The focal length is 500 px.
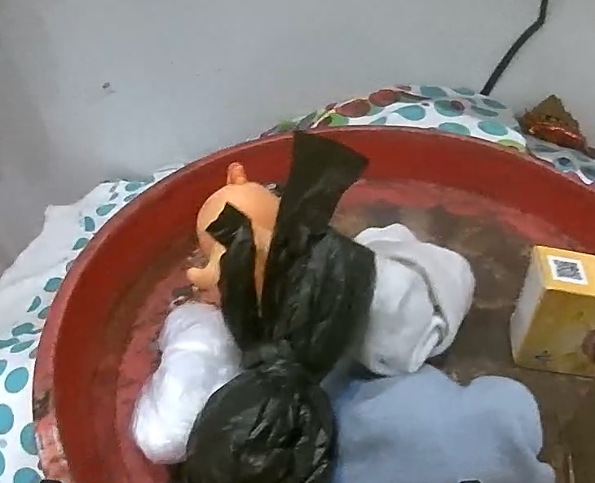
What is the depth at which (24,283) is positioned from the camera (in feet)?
1.663

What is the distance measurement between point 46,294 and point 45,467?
0.402m

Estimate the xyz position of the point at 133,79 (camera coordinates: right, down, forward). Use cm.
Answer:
(-19.5, -20.8, 57.6)

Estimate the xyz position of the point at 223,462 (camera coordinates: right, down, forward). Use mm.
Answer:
(-21, 63, 133)

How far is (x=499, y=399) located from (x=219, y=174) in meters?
0.214

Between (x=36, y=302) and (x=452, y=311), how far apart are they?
446 mm

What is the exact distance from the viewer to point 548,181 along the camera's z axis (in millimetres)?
295

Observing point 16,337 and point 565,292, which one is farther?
point 16,337

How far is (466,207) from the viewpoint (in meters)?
0.322

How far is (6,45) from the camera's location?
0.604 m

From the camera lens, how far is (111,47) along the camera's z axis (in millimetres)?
559

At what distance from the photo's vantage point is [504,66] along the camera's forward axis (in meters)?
0.413

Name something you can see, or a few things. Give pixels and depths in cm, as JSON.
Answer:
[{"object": "orange doll", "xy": [259, 202], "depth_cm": 24.4}, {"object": "black bag", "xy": [271, 423], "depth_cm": 14.2}]

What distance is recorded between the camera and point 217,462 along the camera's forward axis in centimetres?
13.4

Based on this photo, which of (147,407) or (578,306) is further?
(578,306)

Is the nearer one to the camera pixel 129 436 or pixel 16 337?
pixel 129 436

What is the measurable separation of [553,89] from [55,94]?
0.611 m

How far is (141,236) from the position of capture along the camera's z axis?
0.874 feet
